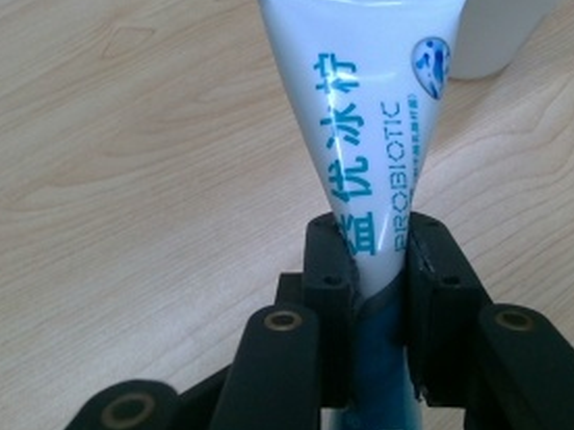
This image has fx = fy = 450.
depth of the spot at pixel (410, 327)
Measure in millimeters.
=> 88
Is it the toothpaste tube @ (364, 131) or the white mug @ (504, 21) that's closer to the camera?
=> toothpaste tube
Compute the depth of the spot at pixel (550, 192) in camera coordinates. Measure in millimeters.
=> 218
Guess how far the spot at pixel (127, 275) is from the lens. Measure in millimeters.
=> 223
